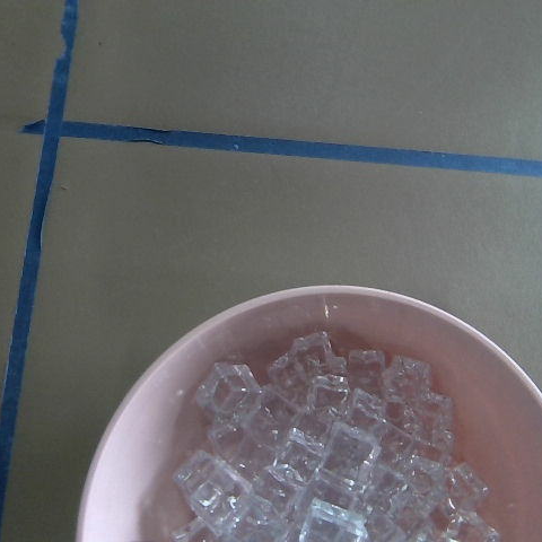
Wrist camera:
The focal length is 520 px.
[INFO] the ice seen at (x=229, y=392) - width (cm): 3.1
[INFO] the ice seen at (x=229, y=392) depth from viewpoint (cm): 26.7
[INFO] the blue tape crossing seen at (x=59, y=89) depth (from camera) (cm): 32.7
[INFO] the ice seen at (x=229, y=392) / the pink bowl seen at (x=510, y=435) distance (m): 0.134
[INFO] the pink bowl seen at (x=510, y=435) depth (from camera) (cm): 23.7
